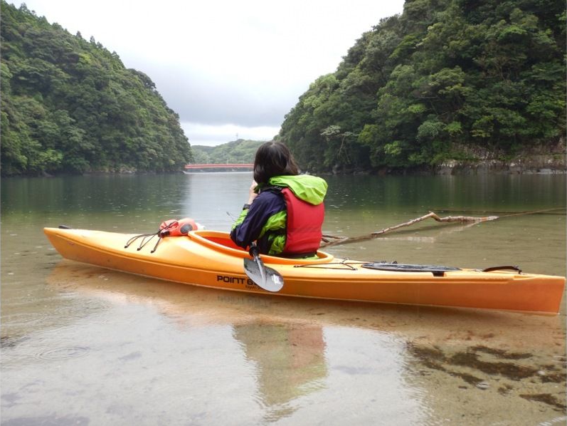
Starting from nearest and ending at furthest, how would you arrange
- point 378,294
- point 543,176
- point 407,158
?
1. point 378,294
2. point 543,176
3. point 407,158

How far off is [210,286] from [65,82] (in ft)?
185

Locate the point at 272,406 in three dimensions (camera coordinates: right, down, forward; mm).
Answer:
(-48, 876, 2168)

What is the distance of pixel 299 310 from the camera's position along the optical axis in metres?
3.62

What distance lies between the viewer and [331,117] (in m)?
41.1

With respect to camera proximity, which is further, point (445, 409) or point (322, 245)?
point (322, 245)

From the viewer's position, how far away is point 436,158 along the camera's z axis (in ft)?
106

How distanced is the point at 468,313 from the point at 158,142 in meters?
68.2

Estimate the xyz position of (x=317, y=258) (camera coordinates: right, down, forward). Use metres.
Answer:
(0.28, 0.38, 3.95)

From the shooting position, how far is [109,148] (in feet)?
182

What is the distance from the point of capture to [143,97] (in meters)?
73.4

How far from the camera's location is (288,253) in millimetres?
3918

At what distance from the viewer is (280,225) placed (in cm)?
374

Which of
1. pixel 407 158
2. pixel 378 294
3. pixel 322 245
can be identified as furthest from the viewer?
pixel 407 158

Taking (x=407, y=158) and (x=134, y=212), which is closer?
(x=134, y=212)

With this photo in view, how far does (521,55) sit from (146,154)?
148ft

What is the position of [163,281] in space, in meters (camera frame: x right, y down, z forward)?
(-1.15, 0.65, 4.60)

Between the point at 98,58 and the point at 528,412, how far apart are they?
71548mm

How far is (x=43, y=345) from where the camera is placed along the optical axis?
2.95 metres

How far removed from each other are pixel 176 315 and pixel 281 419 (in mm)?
1704

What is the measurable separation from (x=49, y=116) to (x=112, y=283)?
169 ft

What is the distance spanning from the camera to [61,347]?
116 inches

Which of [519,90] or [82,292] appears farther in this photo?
[519,90]
